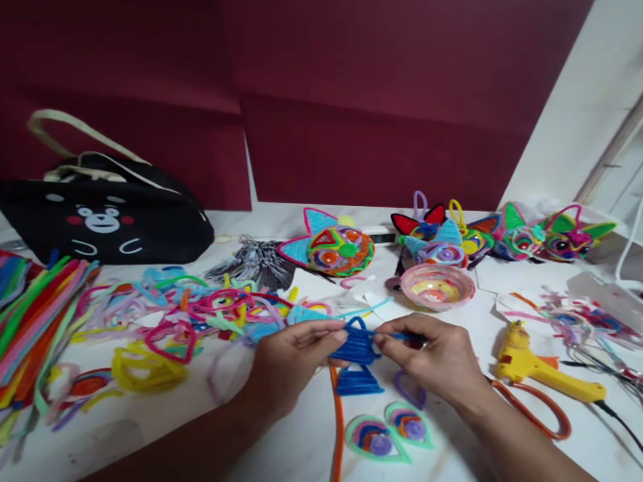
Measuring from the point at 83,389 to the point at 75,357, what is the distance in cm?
7.1

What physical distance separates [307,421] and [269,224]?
0.508m

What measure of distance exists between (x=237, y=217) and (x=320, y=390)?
50.4 cm

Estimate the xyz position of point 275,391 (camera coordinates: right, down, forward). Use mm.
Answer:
(-37, 159, 228)

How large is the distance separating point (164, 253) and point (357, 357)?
0.433 metres

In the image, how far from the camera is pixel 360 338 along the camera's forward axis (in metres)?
0.287

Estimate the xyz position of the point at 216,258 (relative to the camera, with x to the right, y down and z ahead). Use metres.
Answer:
(-0.187, 0.047, 0.598)

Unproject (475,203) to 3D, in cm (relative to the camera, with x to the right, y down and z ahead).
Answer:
(32.7, -10.7, 61.8)

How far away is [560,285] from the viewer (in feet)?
1.492

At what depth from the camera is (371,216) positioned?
62.4cm

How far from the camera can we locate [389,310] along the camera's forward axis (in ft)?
1.386

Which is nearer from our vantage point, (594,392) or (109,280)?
(594,392)

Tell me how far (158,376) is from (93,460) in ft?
0.302

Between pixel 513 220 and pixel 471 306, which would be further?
pixel 513 220

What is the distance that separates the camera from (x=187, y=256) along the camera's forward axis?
22.80 inches

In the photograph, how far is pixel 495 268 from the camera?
526mm

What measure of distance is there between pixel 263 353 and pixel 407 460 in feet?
0.586

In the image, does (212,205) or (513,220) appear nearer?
(513,220)

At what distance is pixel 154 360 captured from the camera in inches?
13.13

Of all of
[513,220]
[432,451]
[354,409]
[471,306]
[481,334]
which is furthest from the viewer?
[513,220]

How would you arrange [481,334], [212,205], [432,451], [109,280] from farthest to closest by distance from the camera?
[212,205] → [109,280] → [481,334] → [432,451]

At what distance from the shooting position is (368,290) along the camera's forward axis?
1.481 ft

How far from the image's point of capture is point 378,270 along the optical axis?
1.761 ft
